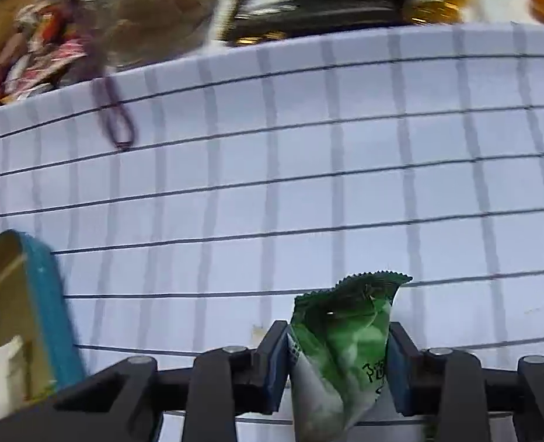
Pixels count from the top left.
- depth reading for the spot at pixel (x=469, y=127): 23.9 cm.
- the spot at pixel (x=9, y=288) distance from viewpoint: 32.2 cm.
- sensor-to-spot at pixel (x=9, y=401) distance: 25.2 cm.
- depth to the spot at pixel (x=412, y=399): 8.7 cm.
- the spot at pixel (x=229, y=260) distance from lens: 25.9 cm.
